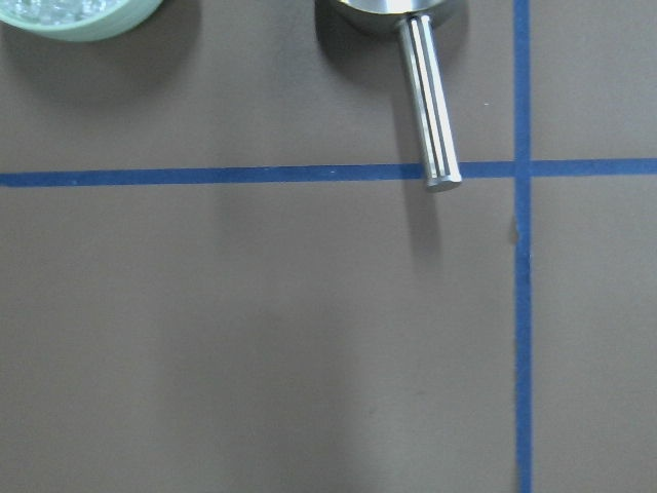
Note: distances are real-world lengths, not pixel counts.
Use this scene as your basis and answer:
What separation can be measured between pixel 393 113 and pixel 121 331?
0.225m

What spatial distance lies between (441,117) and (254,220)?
0.432 ft

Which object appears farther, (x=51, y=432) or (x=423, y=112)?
(x=51, y=432)

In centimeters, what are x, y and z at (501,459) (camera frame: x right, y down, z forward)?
(10.6, 13.2, 29.3)

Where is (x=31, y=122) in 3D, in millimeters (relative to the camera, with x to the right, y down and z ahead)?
(-199, -81, 315)

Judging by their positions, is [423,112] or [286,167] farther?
[286,167]

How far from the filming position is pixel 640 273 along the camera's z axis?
0.291m

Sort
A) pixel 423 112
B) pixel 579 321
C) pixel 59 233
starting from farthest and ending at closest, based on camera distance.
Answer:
pixel 59 233 > pixel 579 321 > pixel 423 112

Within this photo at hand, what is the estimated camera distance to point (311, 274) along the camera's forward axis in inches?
11.90

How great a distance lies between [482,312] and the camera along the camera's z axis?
0.969 ft

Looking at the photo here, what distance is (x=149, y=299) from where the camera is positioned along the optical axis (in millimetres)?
308

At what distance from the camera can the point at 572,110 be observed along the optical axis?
0.970ft

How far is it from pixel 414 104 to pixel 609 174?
5.45 inches

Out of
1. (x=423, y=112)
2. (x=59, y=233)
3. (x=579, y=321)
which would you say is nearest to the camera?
(x=423, y=112)

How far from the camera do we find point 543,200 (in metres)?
0.295

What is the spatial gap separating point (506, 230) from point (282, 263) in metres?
0.142

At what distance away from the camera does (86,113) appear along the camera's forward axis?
1.027ft

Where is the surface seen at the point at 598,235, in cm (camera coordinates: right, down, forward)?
(16.6, -0.6, 29.3)

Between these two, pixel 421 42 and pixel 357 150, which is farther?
pixel 357 150

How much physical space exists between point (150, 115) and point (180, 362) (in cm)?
16.2

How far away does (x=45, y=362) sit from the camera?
1.021 ft

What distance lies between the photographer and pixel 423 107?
249mm

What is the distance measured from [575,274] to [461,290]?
7.0 cm
